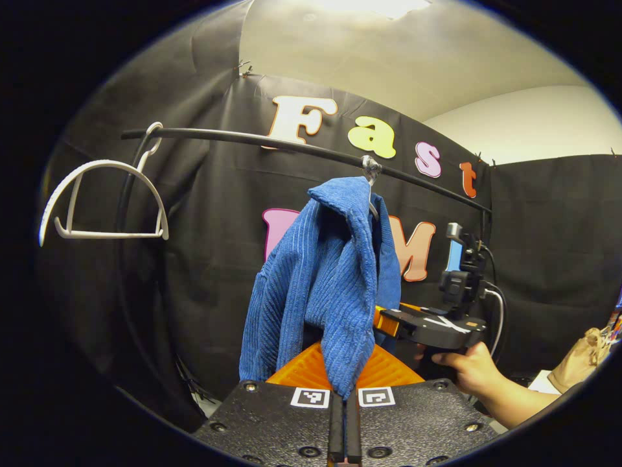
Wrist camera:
What is the distance between the camera and the black rail seen at 266,141?
27.3 cm

Camera-wise, the spot at pixel 350,316 or the spot at pixel 464,119, which is closer?
the spot at pixel 350,316

please estimate depth for the spot at pixel 245,147
67.1 cm

So how far away from us is the spot at pixel 422,257 in this picture?
77.5 cm

distance the black rail seen at 266,141 and the spot at pixel 287,269
22.9 cm

